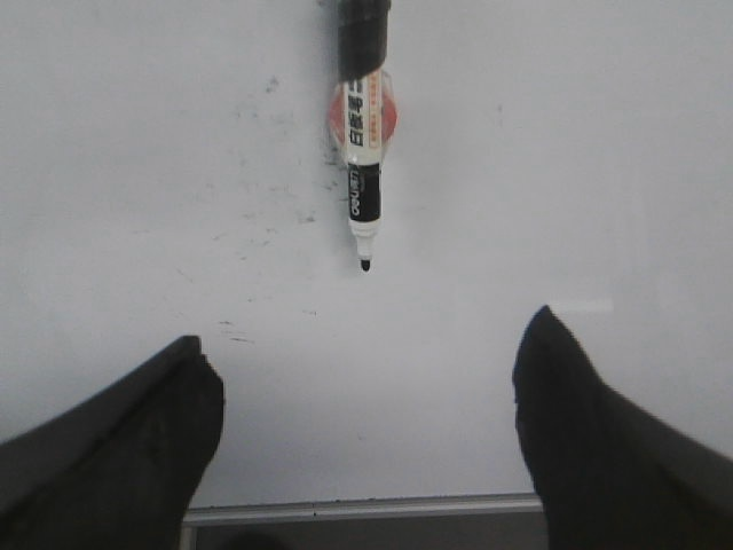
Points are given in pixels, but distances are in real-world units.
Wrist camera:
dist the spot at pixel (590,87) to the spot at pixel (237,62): 0.153 m
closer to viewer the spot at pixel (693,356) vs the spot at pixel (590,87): The spot at pixel (590,87)
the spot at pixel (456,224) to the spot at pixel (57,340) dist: 0.230 m
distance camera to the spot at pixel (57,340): 0.318 m
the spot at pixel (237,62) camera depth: 0.243 m
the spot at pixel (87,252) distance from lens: 0.289 m
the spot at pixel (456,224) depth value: 0.280 m
